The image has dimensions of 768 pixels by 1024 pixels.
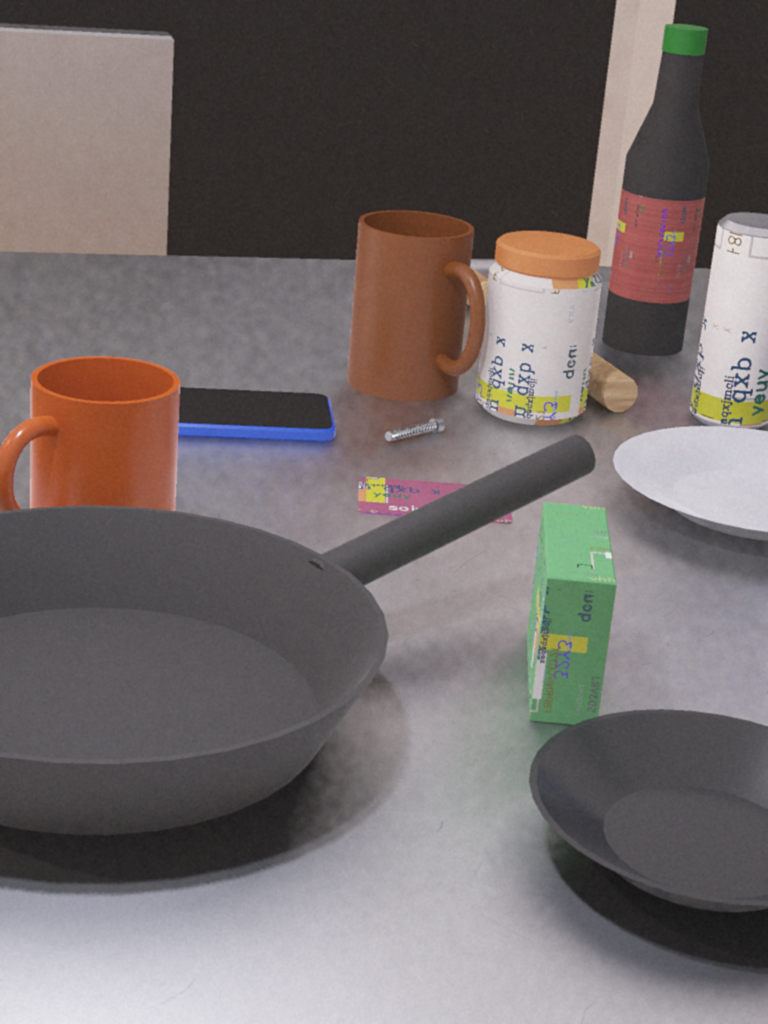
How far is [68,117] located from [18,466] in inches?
62.64

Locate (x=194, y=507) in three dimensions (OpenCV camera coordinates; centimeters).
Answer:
(-10.4, -0.2, 98.3)

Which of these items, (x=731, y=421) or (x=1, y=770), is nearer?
(x=1, y=770)

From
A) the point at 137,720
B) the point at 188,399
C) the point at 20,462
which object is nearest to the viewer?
the point at 137,720

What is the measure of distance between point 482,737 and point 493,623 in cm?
11.4

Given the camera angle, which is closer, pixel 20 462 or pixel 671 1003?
pixel 671 1003

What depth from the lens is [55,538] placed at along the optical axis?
33.45 inches

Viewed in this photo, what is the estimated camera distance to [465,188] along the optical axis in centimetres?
407.9

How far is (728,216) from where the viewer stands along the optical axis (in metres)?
1.151

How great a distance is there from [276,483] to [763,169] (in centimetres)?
343.7

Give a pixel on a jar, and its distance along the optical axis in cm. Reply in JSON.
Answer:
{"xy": [539, 327], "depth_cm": 112.4}

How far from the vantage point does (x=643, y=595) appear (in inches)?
36.34

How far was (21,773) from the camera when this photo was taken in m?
0.648

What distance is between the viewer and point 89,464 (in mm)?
887

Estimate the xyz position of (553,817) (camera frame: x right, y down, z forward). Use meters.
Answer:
(0.064, 0.115, 0.677)

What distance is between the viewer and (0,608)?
833 mm

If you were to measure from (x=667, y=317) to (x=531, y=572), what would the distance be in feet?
1.405

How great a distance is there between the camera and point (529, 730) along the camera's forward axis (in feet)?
2.565

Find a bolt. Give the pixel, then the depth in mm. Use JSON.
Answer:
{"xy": [417, 429], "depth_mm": 1111}
